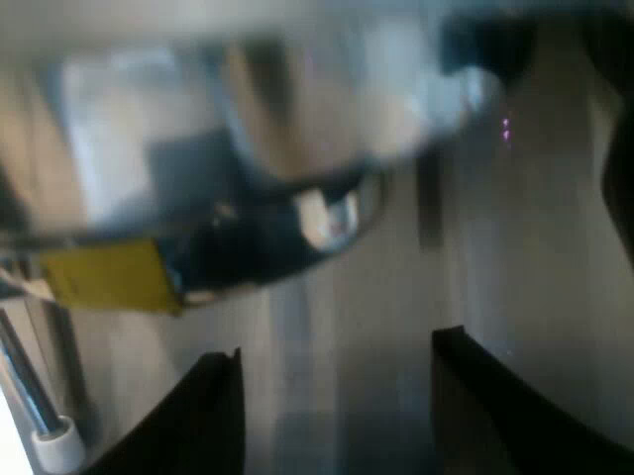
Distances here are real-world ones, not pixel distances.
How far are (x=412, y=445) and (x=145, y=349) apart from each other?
8.9 cm

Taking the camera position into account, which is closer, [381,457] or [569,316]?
[569,316]

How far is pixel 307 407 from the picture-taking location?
188 mm

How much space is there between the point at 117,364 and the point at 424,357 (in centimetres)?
9.3

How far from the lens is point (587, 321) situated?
16.9 centimetres

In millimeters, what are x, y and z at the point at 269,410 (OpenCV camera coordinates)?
(-17, 51, 189)

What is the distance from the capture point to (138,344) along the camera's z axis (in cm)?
18.3

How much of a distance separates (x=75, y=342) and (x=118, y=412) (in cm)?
2.8

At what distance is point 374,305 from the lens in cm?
17.3

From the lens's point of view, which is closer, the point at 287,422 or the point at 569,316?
the point at 569,316

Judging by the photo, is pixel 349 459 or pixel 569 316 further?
pixel 349 459

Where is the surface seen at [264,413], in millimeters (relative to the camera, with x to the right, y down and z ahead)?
(-19, 52, 190)

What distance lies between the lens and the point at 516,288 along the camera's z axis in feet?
0.550

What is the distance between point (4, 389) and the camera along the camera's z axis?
190 mm

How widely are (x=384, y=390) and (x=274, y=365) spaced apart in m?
0.034

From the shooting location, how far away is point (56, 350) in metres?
0.185

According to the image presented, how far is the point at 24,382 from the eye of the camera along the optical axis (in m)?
0.186

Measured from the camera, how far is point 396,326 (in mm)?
175

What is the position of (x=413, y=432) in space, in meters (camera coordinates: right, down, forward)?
(0.028, 0.058, 0.191)

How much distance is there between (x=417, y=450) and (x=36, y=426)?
12.0 centimetres

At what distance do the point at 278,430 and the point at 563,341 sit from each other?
90 millimetres
